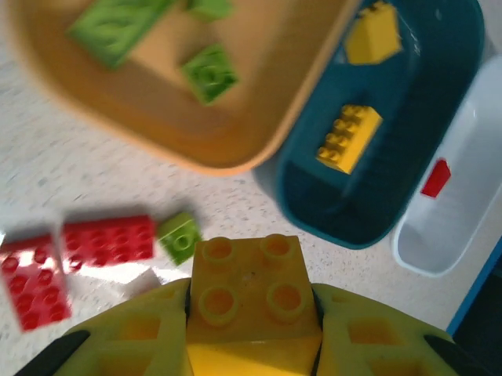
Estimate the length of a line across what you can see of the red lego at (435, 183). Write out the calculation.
Actual span: about 4.5 cm
Edge pixels: (429, 196), (446, 162)
Span in pixels = sqrt((446 - 429)^2 + (196 - 162)^2) = 38 px
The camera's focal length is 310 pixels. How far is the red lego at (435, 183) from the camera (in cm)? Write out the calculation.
Depth = focal length * actual span / span in pixels = 310 * 4.5 / 38 = 36.7 cm
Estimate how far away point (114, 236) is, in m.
0.225
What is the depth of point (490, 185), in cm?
39.1
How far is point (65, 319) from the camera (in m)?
0.244
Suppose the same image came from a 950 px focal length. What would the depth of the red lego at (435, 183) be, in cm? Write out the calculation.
Depth = focal length * actual span / span in pixels = 950 * 4.5 / 38 = 112.5 cm
